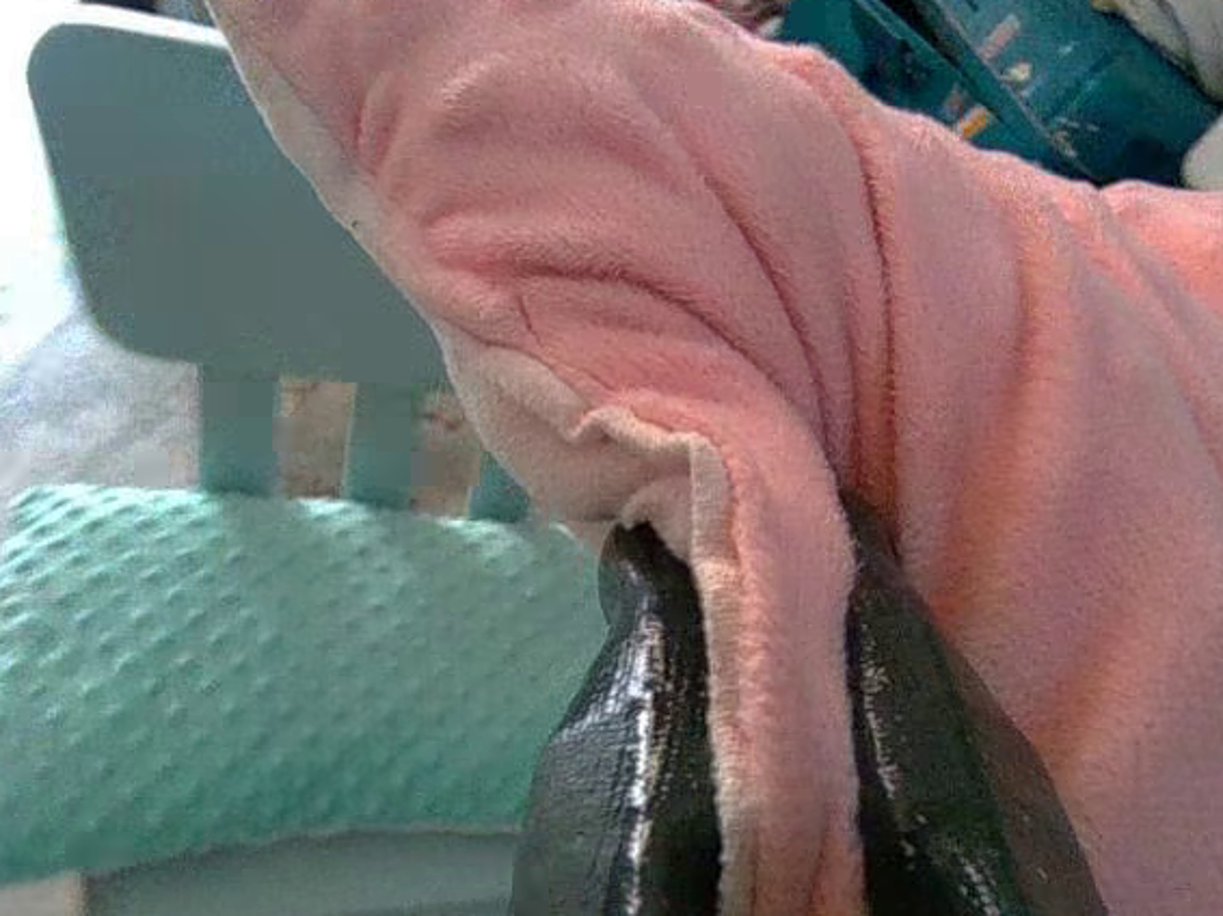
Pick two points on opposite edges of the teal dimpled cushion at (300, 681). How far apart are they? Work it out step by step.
Physical size ≈ 19.1 cm
Opposite edges: (300, 502), (300, 832)
Apparent size = 832 − 502 = 330 px
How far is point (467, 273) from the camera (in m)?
0.096
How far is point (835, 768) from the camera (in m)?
0.060
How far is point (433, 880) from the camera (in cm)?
48.6
